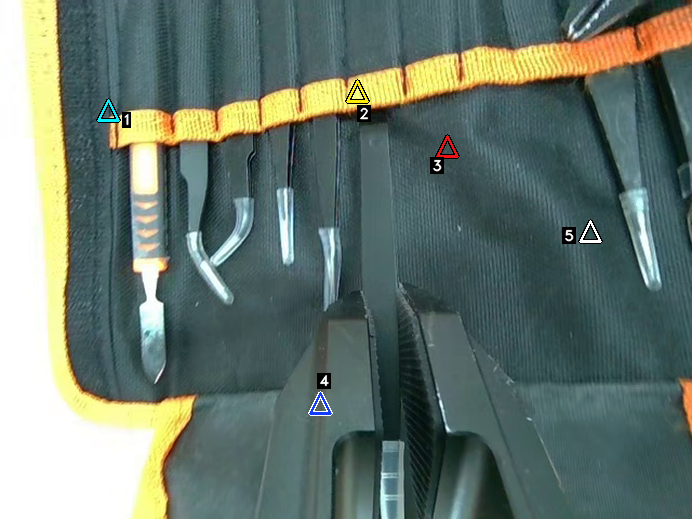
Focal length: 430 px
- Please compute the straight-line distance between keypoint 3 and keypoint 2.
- I get 3.2 centimeters.
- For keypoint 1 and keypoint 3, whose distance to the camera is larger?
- Keypoint 1 is the farther one.
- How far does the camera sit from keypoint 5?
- About 11.4 centimeters.
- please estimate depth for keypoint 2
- Looks like 12.8 centimeters.
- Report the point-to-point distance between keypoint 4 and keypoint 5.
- Looks like 9.2 centimeters.
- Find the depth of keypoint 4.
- Maybe 6.2 centimeters.
